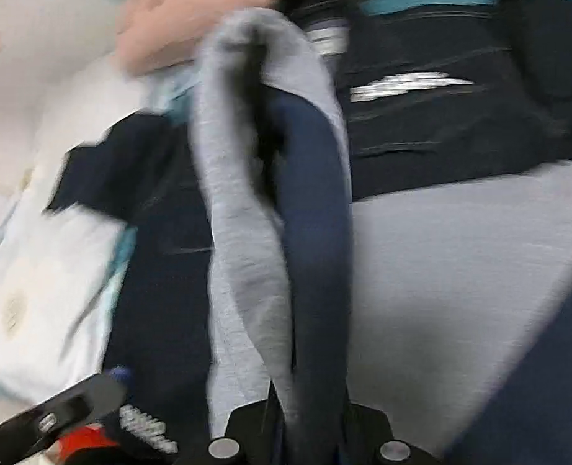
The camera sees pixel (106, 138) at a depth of 0.52 meters.
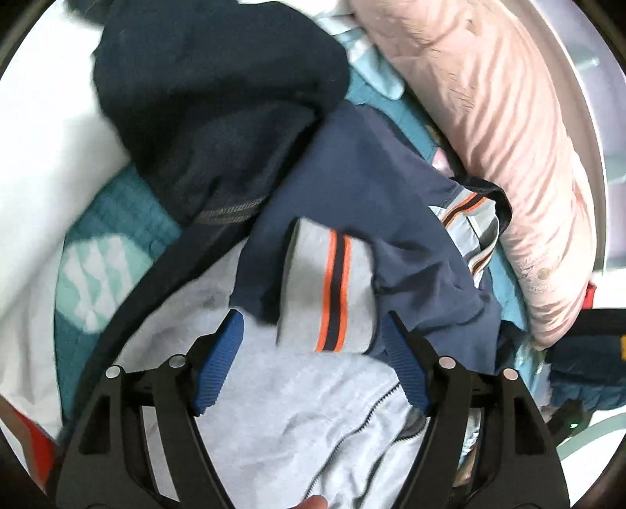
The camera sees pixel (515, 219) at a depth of 0.28 meters.
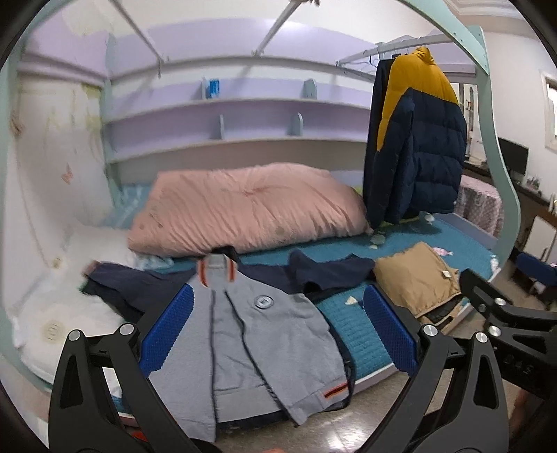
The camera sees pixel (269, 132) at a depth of 1.24 meters.
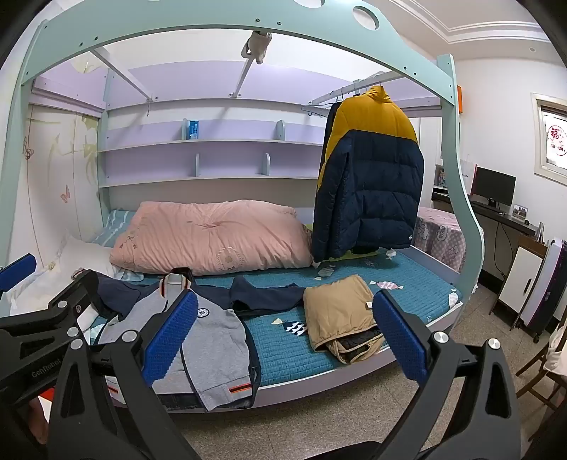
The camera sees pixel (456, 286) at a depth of 0.85 meters.
